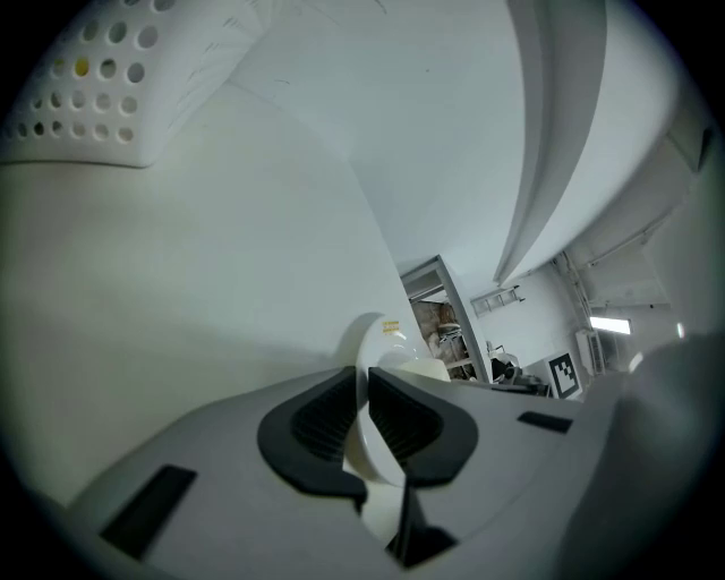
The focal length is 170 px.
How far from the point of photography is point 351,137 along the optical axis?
33.1 centimetres

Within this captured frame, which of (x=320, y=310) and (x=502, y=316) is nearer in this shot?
(x=320, y=310)

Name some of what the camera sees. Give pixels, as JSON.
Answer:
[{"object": "thin plate", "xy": [383, 350]}]

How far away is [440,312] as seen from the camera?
343.4 centimetres

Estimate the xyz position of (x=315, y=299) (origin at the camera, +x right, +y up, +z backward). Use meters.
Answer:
(-0.035, -0.009, -0.123)

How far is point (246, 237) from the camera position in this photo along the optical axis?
0.097m

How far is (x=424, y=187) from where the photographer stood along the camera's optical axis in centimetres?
54.0

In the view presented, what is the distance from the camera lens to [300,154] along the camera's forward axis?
199 mm

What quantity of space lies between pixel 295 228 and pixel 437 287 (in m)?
2.091

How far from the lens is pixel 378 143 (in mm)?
359

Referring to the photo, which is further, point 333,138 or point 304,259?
point 333,138

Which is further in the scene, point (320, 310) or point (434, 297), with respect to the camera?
point (434, 297)

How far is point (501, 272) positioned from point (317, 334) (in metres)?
3.581

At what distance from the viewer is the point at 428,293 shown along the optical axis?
2044mm

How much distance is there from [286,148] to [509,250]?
2.274 meters

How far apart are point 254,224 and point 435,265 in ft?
3.981

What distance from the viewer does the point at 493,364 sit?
2.274 m

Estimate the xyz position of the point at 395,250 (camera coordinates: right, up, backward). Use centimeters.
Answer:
(18.4, 19.9, -92.0)
